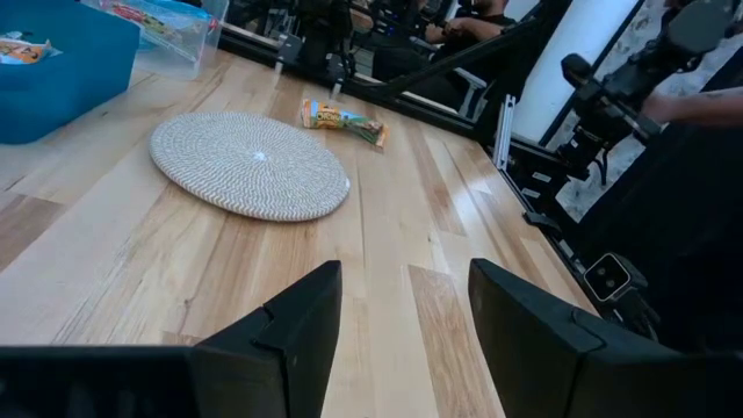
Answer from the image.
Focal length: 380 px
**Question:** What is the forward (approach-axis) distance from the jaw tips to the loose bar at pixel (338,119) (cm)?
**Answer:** 44.1 cm

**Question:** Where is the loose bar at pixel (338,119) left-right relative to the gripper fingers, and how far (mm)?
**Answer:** 62 mm to the left

